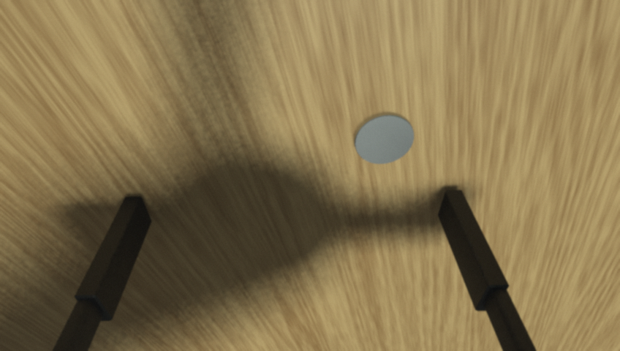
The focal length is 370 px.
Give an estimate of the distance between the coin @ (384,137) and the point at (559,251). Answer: The distance is about 0.105 metres.
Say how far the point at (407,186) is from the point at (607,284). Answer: Just about 0.126 metres.
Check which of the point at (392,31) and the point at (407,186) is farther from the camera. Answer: The point at (407,186) is further away.
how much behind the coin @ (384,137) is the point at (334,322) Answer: By about 0.076 metres.
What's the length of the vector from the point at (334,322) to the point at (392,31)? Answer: Somewhere around 0.148 metres.
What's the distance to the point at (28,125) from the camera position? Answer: That's 0.109 metres.
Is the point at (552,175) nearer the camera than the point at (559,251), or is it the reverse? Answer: the point at (552,175)
